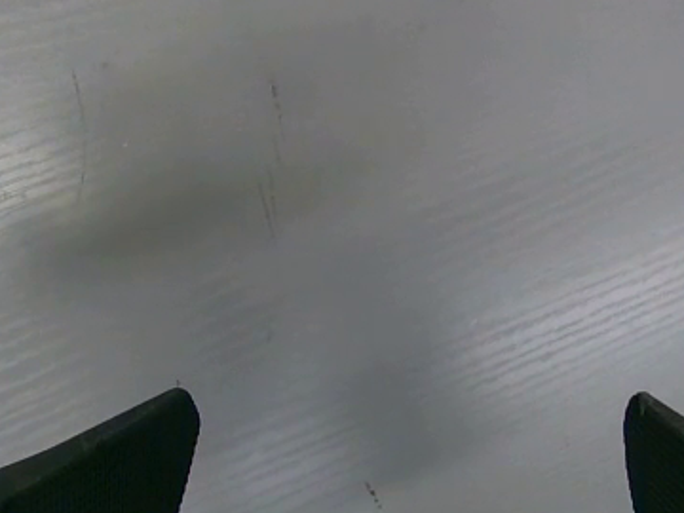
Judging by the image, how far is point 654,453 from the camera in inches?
4.61

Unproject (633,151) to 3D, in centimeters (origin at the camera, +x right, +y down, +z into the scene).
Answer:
(10.6, -3.9, 26.0)

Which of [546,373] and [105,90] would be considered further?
[546,373]

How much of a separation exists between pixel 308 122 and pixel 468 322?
0.085 metres

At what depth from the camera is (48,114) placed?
214 mm

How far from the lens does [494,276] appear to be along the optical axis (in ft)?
0.826

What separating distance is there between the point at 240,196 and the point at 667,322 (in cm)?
16.7

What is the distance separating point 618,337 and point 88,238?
18.5 centimetres

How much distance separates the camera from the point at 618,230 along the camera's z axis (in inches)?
10.33

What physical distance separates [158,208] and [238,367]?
0.054 metres

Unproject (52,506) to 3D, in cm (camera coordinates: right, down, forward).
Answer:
(-3.7, 3.2, 9.6)

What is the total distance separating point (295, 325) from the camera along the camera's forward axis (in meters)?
0.237

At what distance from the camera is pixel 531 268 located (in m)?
0.255

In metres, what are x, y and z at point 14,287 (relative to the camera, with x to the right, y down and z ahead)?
(-0.090, 0.009, 0.216)

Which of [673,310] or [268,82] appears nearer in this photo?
[268,82]

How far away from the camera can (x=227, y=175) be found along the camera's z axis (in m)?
0.227

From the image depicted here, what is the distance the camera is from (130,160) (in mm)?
221

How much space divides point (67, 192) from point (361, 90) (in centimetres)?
9.1

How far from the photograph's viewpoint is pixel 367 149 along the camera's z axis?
0.776 feet

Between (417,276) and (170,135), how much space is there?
0.287 ft
